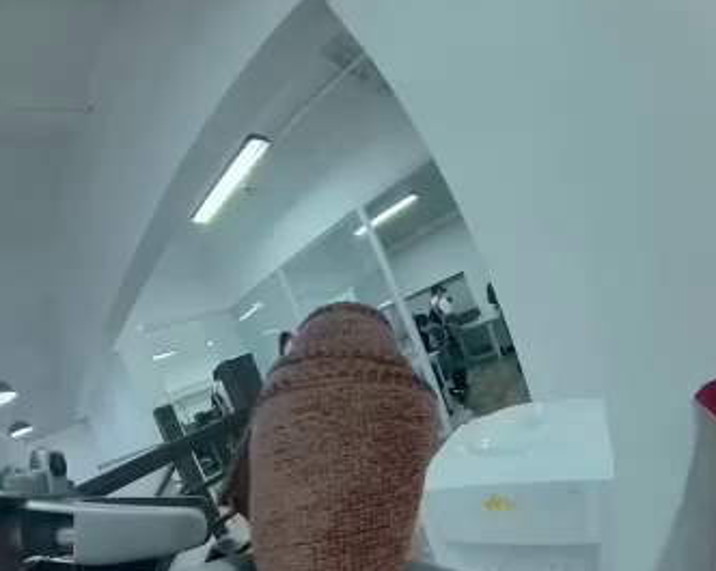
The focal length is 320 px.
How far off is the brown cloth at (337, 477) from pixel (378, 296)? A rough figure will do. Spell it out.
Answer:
three hundred seventeen centimetres
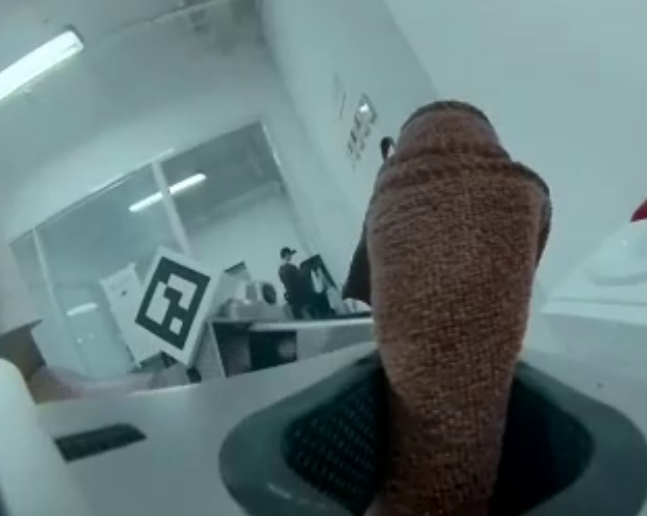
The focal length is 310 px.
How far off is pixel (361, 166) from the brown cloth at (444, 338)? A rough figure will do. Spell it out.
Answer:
one hundred thirty-eight centimetres
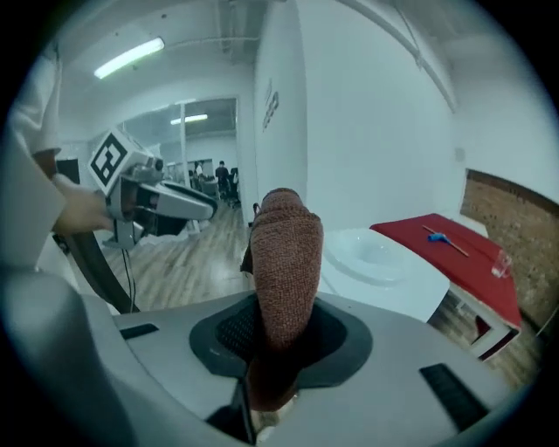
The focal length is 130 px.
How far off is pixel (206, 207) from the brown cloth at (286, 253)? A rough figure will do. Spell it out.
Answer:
sixteen centimetres
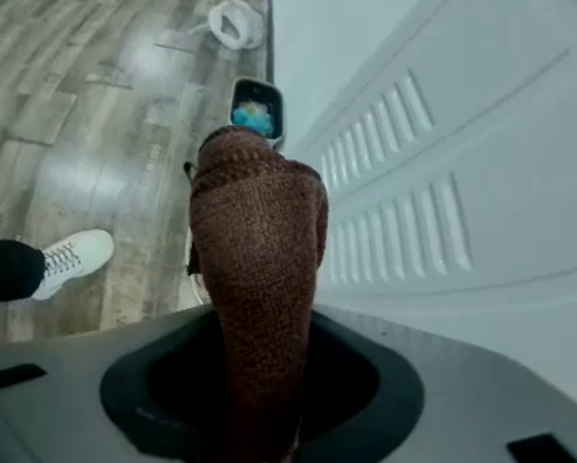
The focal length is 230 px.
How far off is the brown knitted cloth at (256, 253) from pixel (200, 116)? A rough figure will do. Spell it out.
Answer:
eighty-seven centimetres
